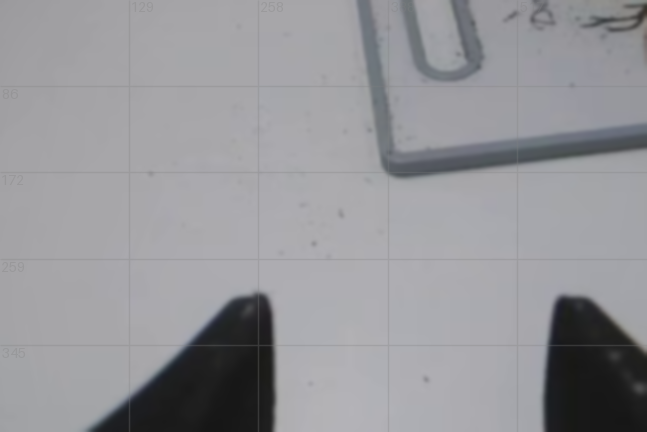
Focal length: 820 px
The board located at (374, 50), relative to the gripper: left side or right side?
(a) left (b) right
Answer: a
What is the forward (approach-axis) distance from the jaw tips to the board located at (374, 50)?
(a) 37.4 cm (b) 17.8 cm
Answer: a
